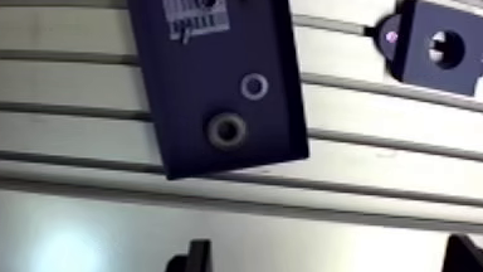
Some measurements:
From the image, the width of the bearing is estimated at 0.036 meters.
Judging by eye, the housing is 0.404 meters from the camera.
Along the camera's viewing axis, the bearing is 0.422 meters out.
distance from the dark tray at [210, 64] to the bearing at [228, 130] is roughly 0.060 meters
